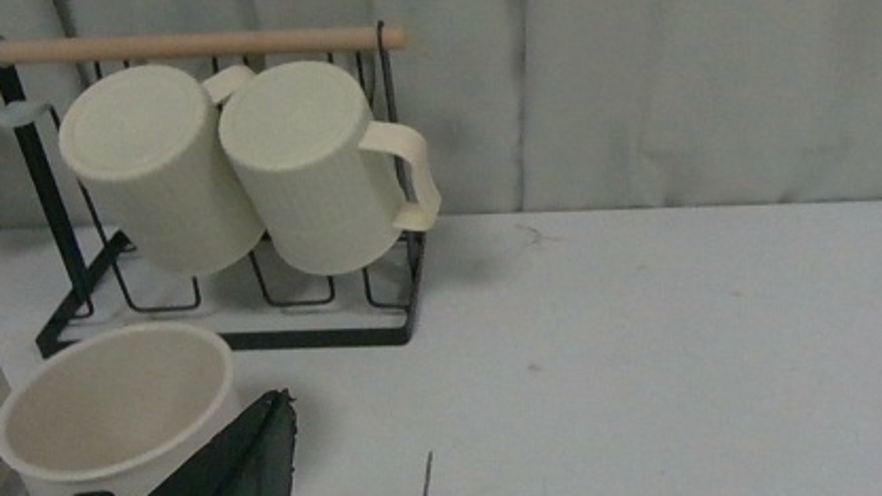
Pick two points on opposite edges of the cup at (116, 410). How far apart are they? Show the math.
Actual span ~ 9.3 cm
Edges: (26, 488), (209, 330)
Span in the image = sqrt((209 - 26)**2 + (488 - 330)**2) = 242 px
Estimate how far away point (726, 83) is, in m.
0.552
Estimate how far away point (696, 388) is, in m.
0.467
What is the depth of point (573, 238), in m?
0.600
